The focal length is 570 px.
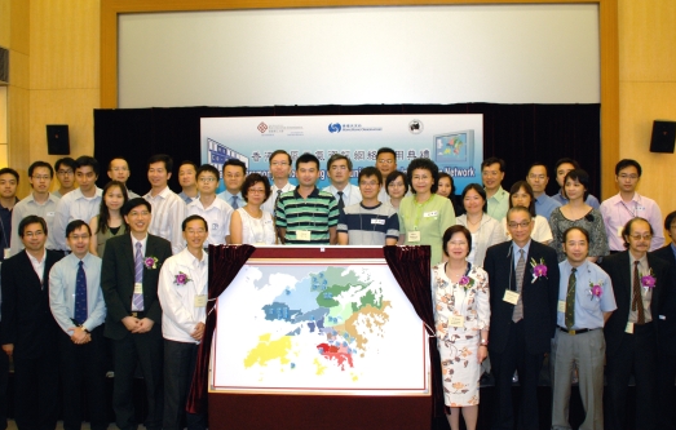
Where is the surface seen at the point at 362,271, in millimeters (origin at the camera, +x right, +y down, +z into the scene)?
(148, 345, 3496)

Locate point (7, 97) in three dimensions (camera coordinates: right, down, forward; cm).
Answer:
(-411, -146, 702)

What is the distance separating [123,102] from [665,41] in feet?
22.3

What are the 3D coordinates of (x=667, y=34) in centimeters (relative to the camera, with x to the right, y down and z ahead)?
(402, -221, 708)

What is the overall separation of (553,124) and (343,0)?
2977mm

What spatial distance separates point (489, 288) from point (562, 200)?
6.70ft

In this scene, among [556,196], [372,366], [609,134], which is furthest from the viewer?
[609,134]

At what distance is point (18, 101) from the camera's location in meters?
7.19

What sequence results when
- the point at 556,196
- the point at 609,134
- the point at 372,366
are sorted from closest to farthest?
the point at 372,366 → the point at 556,196 → the point at 609,134

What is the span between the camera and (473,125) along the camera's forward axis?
274 inches

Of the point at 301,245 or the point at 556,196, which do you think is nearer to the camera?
the point at 301,245

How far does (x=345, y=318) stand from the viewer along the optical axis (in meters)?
3.48

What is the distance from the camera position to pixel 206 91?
7.29 m

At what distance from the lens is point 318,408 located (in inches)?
135

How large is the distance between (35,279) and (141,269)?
0.70 metres

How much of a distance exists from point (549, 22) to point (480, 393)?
201 inches

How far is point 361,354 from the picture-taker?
345 cm

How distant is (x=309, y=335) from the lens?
348 cm

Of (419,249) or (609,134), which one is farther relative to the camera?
(609,134)

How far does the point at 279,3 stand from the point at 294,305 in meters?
4.83

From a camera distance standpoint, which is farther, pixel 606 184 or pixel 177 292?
pixel 606 184

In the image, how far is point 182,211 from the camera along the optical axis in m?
4.65

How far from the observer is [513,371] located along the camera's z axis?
3605 millimetres
